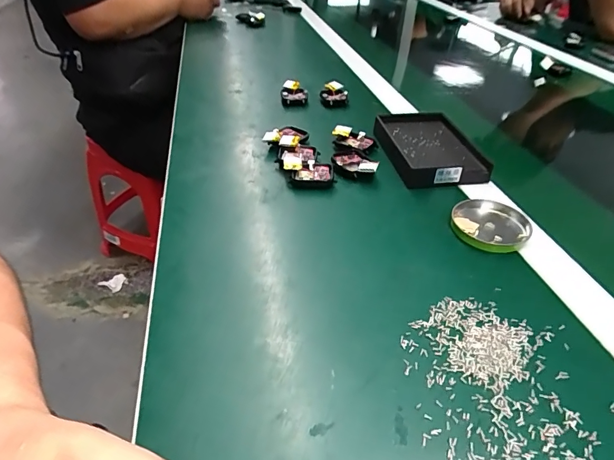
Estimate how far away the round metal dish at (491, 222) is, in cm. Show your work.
Edges: (451, 212), (529, 238)
Real size ≈ 7.4 cm
Size in pixels = √((529 - 451)² + (238 - 212)²) = 82 px
Focal length ≈ 410 px
Distance from the camera = focal length · real size / size in pixels = 410 · 7.4 / 82 = 37.0 cm
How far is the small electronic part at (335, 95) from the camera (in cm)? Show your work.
Edges: (319, 94), (348, 94)
Real size ≈ 4.2 cm
Size in pixels = 348 - 319 = 29 px
Distance from the camera = focal length · real size / size in pixels = 410 · 4.2 / 29 = 59.4 cm
